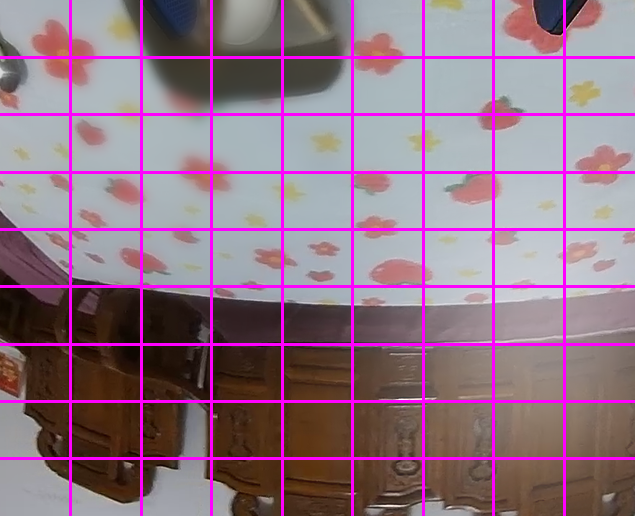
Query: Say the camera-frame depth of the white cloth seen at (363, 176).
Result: 399 mm
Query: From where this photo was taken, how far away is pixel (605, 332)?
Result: 1071 mm
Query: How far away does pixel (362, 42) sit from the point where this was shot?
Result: 271 mm
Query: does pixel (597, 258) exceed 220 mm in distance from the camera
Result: yes
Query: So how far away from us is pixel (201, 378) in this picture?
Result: 1279 mm
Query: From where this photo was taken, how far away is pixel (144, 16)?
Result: 225 mm
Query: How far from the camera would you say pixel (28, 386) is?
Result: 1432 mm
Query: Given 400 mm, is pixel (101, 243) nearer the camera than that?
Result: no
